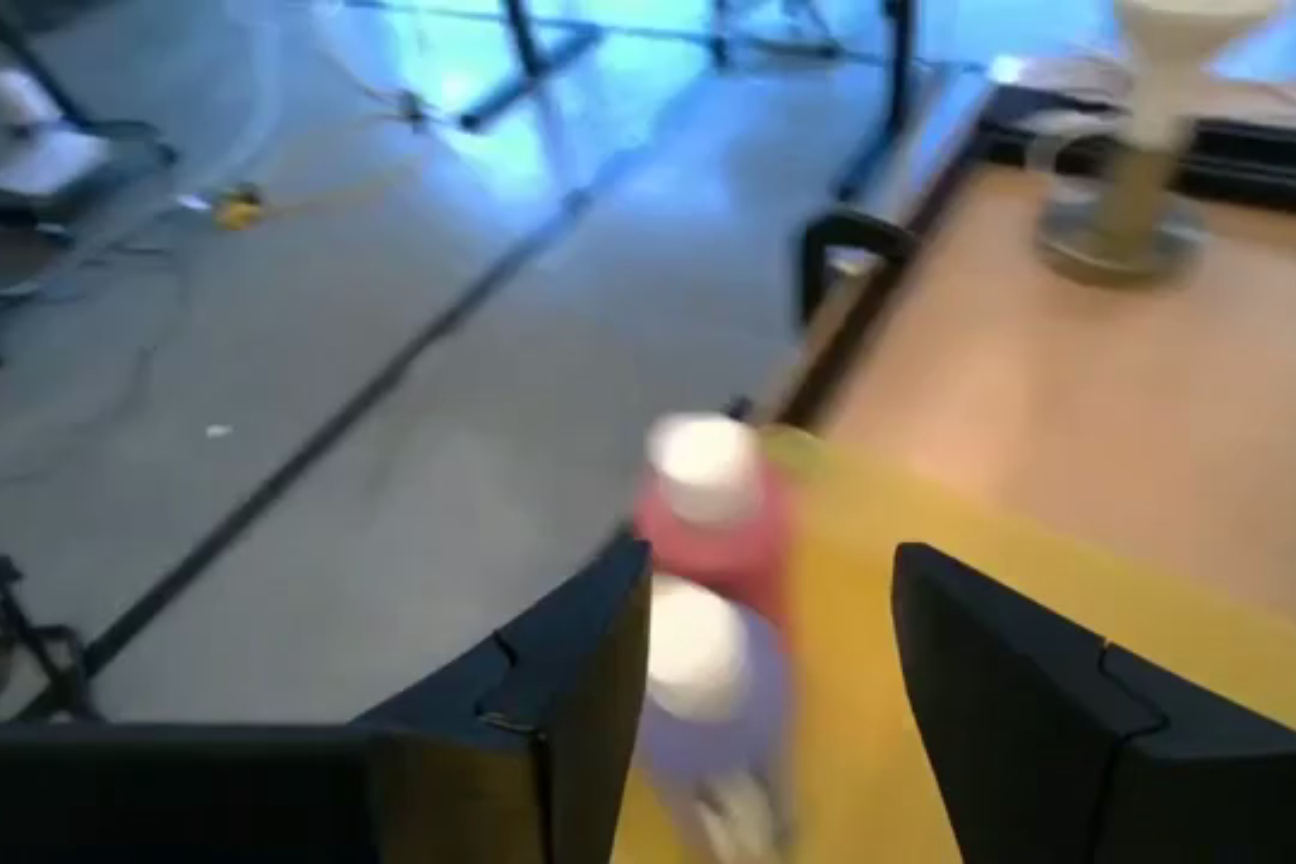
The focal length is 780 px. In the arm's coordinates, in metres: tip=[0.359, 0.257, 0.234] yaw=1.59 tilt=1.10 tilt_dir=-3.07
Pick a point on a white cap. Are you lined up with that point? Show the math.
White cap: at (699, 639)
Spot straight below the gripper: below the picture
Offset right in the picture: about -0.018 m
Offset up in the picture: about 0.029 m
Picture right, in the arm's axes = (cos(yaw), sin(yaw)) = (cos(1.59), sin(1.59)) = (-0.019, 1.000)
Picture up, in the arm's axes = (-sin(yaw), cos(yaw)) = (-1.000, -0.019)
Move = offset right * picture right + offset up * picture up = -0.018 * (-0.019, 1.000) + 0.029 * (-1.000, -0.019) = (-0.029, -0.019) m
Target = tip + move = (0.359, 0.257) + (-0.029, -0.019) = (0.330, 0.238) m
Length of the move = sqrt((-0.029)^2 + (-0.019)^2) = 0.035 m
Lined up (within 0.02 m)? 0.035 >= 0.02, so no
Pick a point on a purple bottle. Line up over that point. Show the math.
Purple bottle: at (721, 680)
Spot straight below the gripper: below the picture
Offset right in the picture: about -0.015 m
Offset up in the picture: about 0.022 m
Picture right, in the arm's axes = (cos(yaw), sin(yaw)) = (cos(1.59), sin(1.59)) = (-0.019, 1.000)
Picture up, in the arm's axes = (-sin(yaw), cos(yaw)) = (-1.000, -0.019)
Move = offset right * picture right + offset up * picture up = -0.015 * (-0.019, 1.000) + 0.022 * (-1.000, -0.019) = (-0.022, -0.015) m
Target = tip + move = (0.359, 0.257) + (-0.022, -0.015) = (0.337, 0.242) m
Length of the move = sqrt((-0.022)^2 + (-0.015)^2) = 0.027 m
Already lined up (within 0.02 m)? 0.027 >= 0.02, so no
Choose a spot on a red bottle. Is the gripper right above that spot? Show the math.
Red bottle: at (709, 517)
Spot straight below the gripper: below the picture
Offset right in the picture: about -0.018 m
Offset up in the picture: about 0.074 m
Picture right, in the arm's axes = (cos(yaw), sin(yaw)) = (cos(1.59), sin(1.59)) = (-0.019, 1.000)
Picture up, in the arm's axes = (-sin(yaw), cos(yaw)) = (-1.000, -0.019)
Move = offset right * picture right + offset up * picture up = -0.018 * (-0.019, 1.000) + 0.074 * (-1.000, -0.019) = (-0.074, -0.019) m
Target = tip + move = (0.359, 0.257) + (-0.074, -0.019) = (0.285, 0.238) m
Length of the move = sqrt((-0.074)^2 + (-0.019)^2) = 0.076 m
Lined up (within 0.02 m)? 0.076 >= 0.02, so no
